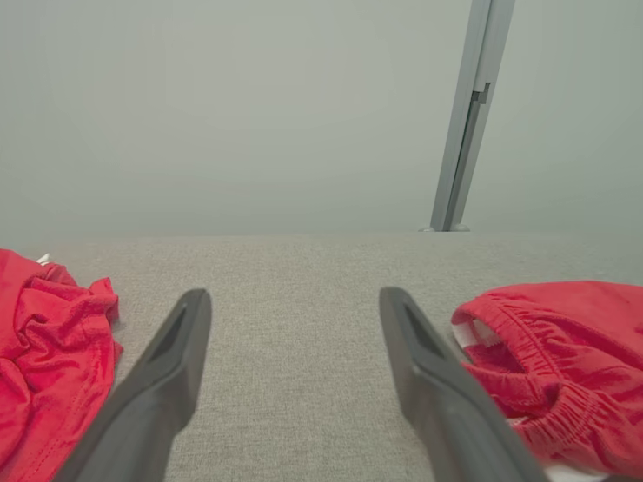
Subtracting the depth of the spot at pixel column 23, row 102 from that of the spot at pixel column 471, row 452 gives -60.1 centimeters.
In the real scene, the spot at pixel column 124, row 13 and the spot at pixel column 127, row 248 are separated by 39.0 centimeters, point to point.
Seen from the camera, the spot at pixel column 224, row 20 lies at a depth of 65.1 centimeters.
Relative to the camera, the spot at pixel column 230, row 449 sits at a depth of 23.4 centimeters.
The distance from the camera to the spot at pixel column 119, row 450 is 6.1 centimeters.
